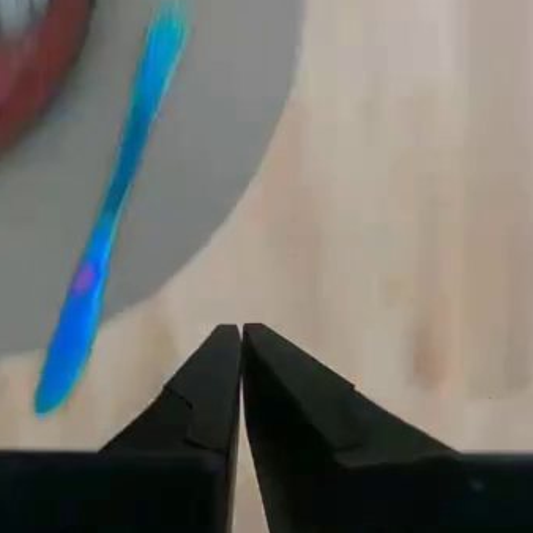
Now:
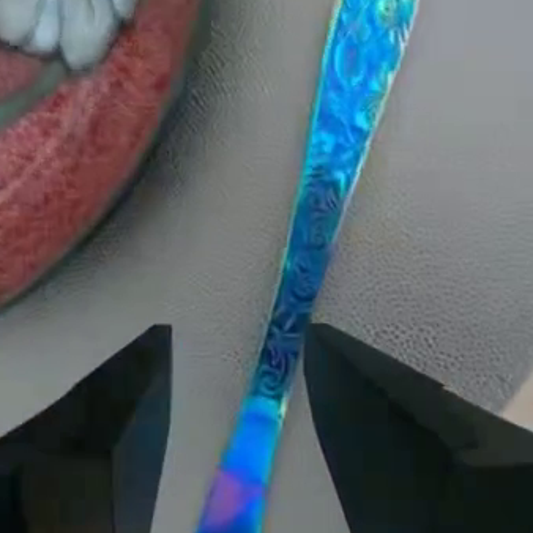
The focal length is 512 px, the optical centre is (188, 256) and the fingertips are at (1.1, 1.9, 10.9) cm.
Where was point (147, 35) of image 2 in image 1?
[53, 22]
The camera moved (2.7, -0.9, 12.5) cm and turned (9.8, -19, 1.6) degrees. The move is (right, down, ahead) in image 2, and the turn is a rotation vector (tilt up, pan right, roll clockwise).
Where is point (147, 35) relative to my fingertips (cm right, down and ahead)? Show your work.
In image 1: (53, 22)
Lens distortion: small
Without the rotation = (53, 22) rotated by (-9.8, 19, -1.6) degrees = (224, 128)
Disparity in y = 128 − 35 = 93 px
Pixels from centre = 128 − 256 = -128 px
Depth = (focal length × move down − pixels from centre × move ahead) / disparity = (512 × (-0.9) − (-128) × 12.5) / 93 = (-460.8 − (-1600)) / 93 = 1139.2 / 93 = 12.2 cm
Right of the camera = (x − centre x) × depth / focal length = (147 − 188) × 12.2 / 512 = -1.0 cm
Down from the camera = (y − centre y) × depth / focal length = (35 − 256) × 12.2 / 512 = -5.3 cm
From the fingertips = (right, down, depth) − fingertips = (-1.0, -5.3, 12.2) − (1.1, 1.9, 10.9) = (-2.1, -7.2, 1.3) cm
If I closed now, would that point be between the fingertips? no
